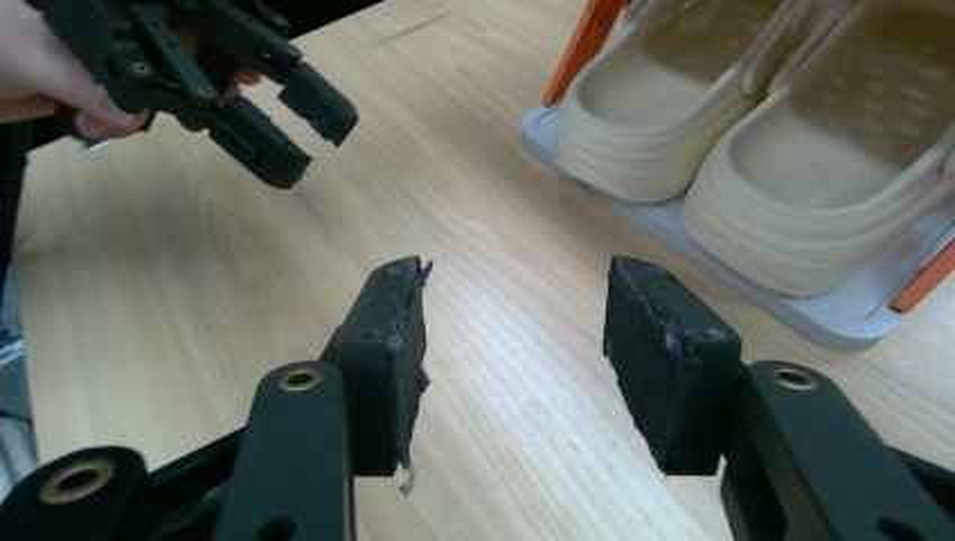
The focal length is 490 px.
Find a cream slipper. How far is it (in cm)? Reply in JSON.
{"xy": [827, 172], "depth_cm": 24.5}
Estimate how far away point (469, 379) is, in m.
0.241
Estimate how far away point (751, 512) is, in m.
0.066
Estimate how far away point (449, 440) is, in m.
0.224
